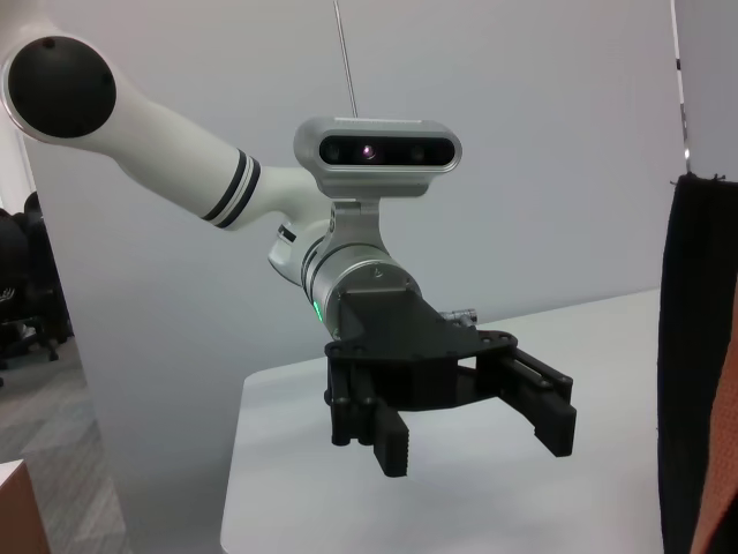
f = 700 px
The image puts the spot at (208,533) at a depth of 36.6 inches.
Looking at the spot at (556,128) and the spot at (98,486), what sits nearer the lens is the spot at (556,128).
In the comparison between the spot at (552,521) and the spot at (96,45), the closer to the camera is the spot at (552,521).
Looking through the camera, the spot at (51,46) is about 16.4 inches away.
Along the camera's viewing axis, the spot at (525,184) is 34.8 inches out.
